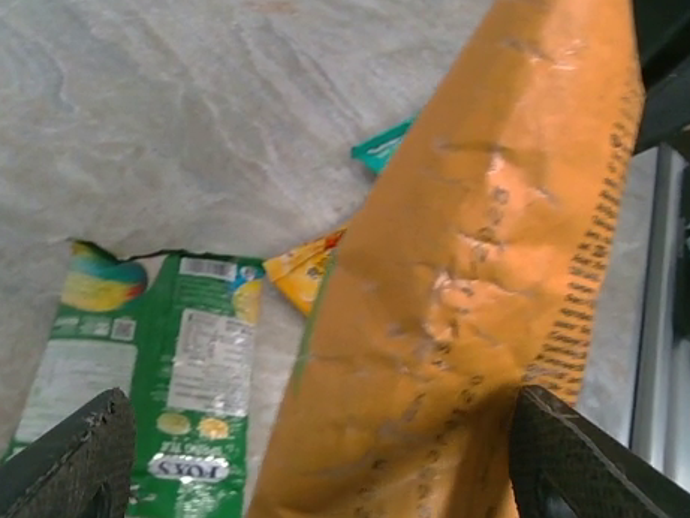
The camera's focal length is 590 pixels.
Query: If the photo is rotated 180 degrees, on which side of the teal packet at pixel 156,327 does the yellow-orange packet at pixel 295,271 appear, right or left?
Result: left
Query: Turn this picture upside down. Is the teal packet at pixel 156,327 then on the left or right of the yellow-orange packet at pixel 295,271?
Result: right
